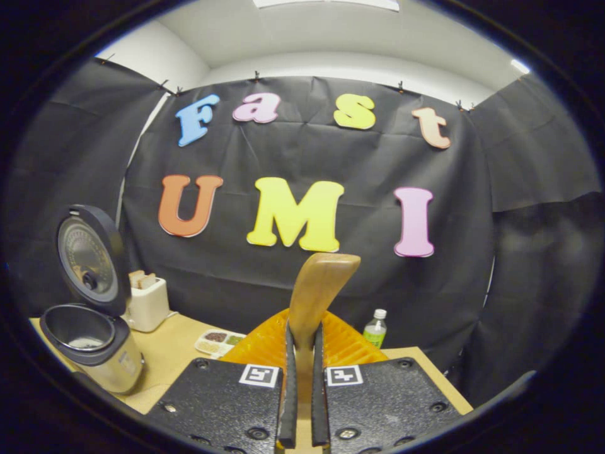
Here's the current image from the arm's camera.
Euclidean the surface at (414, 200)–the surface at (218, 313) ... 37 inches.
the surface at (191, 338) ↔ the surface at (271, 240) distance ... 20 inches.
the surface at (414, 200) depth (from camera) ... 28 inches.
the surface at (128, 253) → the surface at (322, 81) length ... 55 inches.
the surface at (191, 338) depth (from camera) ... 19 inches.
